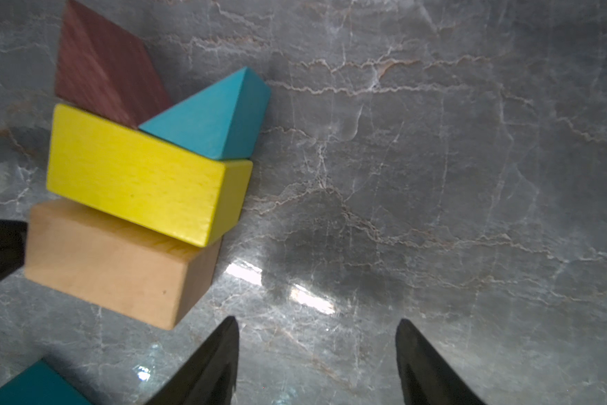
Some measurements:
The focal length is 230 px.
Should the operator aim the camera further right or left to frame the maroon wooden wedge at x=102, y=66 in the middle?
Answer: left
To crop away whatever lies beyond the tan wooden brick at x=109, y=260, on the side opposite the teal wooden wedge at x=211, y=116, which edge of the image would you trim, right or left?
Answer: left
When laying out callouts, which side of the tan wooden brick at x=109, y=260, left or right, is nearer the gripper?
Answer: right
